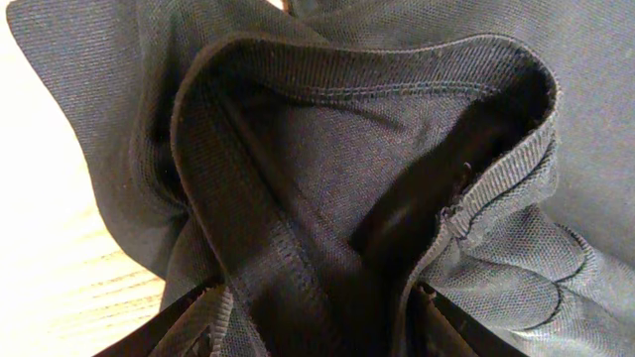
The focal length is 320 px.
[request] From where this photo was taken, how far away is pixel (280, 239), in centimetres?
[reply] About 9.5 cm
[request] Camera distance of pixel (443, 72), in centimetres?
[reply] About 10.5 cm
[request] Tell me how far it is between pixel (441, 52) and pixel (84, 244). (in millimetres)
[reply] About 164 mm
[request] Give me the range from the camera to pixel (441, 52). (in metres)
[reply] About 0.100 m
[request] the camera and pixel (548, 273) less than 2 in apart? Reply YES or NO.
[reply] NO
